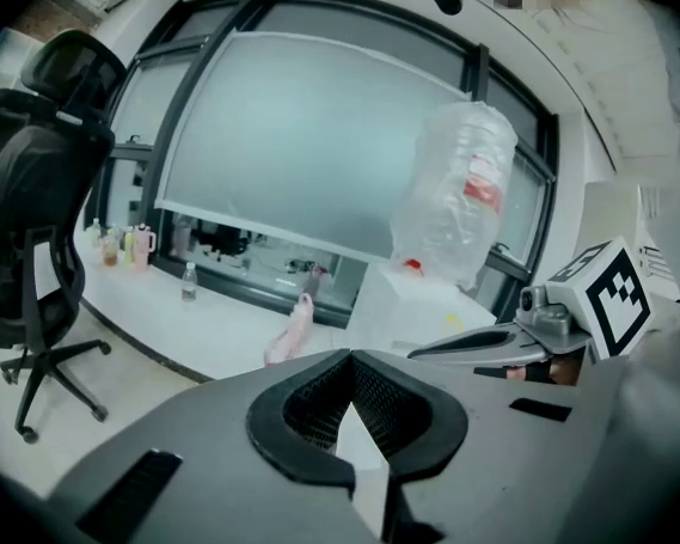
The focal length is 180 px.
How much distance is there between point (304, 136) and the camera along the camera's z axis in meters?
0.749

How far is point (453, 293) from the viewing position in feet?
1.227

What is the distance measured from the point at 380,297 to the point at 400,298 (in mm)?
89

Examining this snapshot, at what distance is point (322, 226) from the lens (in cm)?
88.8

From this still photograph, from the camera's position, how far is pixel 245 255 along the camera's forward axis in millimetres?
1022

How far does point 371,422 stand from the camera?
8.1 centimetres

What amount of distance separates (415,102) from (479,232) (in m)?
0.906

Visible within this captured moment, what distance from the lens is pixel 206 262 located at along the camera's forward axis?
104.5 cm

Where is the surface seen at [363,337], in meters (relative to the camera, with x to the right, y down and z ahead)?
(0.061, 0.171, 0.452)

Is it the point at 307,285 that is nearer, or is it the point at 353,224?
the point at 353,224

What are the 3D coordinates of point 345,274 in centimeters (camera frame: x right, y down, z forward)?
(3.5, 1.4, 105.1)

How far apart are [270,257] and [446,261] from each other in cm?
91.7

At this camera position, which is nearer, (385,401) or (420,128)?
(385,401)

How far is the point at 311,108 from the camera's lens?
0.702m

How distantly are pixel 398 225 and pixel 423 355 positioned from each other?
1.214 feet

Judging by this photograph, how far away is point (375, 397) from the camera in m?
0.078

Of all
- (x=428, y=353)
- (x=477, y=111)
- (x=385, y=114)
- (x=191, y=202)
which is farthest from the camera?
(x=191, y=202)

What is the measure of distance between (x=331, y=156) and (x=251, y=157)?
410 millimetres

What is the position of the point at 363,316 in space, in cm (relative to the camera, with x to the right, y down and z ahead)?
(6.6, 12.3, 49.3)

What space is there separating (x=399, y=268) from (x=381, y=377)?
0.376 meters

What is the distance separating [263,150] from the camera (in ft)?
2.488

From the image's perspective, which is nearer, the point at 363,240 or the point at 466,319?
the point at 466,319

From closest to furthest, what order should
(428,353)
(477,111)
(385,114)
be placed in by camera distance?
1. (428,353)
2. (477,111)
3. (385,114)
